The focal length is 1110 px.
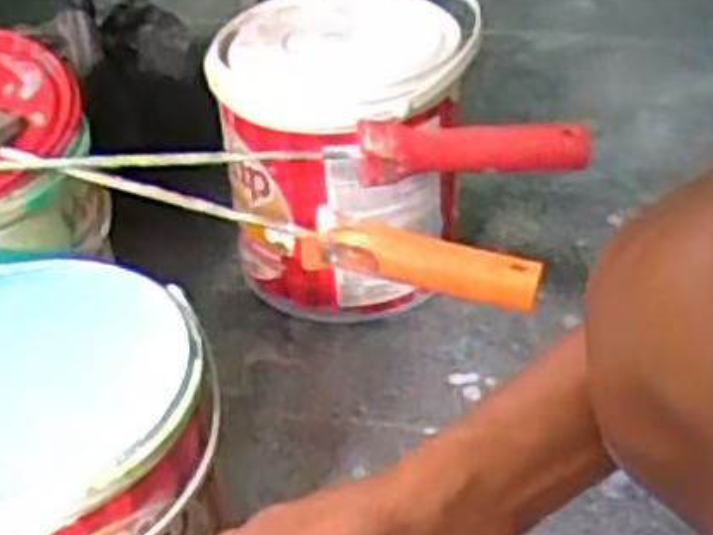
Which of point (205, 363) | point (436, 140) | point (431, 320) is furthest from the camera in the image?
point (431, 320)

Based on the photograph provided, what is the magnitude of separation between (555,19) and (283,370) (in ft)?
2.06

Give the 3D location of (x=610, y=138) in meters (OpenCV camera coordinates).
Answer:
(0.239, -0.121, 1.052)

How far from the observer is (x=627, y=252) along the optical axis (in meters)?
0.29

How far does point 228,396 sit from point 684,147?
1.730 ft

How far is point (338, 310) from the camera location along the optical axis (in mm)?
844

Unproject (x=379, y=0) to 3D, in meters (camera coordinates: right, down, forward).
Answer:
(0.018, -0.203, 0.858)

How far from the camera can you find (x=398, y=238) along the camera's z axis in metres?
0.63

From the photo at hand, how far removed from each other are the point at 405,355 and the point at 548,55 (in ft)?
1.59

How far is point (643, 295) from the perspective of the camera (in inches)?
11.05

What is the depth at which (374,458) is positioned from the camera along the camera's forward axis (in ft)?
2.47

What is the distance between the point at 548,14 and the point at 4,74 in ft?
2.27

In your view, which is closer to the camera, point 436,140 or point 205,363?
point 205,363

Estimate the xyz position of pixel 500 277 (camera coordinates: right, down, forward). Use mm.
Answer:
(80, 6, 617)

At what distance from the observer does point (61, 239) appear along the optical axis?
704mm

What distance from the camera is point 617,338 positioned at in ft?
0.93

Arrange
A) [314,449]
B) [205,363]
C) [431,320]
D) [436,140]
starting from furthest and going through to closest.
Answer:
[431,320] > [314,449] > [436,140] > [205,363]

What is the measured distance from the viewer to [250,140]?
0.79 m

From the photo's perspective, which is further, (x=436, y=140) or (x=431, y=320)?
(x=431, y=320)

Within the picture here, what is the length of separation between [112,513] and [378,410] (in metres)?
0.30

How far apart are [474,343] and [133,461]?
1.251ft

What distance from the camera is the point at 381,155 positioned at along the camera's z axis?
0.68m

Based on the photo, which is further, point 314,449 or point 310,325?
point 310,325
